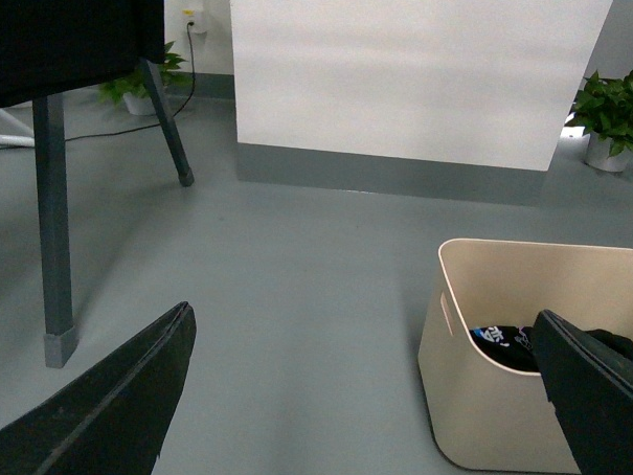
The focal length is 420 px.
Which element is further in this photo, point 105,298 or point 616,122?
point 616,122

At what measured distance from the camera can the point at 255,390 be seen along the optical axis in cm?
66.9

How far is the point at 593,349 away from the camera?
7.9 centimetres

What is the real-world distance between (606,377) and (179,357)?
0.083 meters

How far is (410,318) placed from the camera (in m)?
0.822

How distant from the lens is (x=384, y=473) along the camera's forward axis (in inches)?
22.12

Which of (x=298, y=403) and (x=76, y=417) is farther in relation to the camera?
(x=298, y=403)

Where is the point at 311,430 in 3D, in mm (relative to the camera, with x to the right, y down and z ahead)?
(-8, 286, 612)

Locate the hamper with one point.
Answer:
(490,426)

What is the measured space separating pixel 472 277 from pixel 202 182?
2.940ft

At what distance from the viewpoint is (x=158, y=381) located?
80mm

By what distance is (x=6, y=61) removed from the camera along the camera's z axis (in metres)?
0.455

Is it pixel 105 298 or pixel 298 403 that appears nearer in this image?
pixel 298 403

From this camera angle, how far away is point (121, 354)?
7.6 centimetres

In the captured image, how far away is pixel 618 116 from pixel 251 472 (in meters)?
1.564

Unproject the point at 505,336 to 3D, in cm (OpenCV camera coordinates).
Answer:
(32.8, 17.1, 71.2)

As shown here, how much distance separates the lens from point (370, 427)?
62.0cm

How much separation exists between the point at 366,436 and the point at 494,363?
255 mm
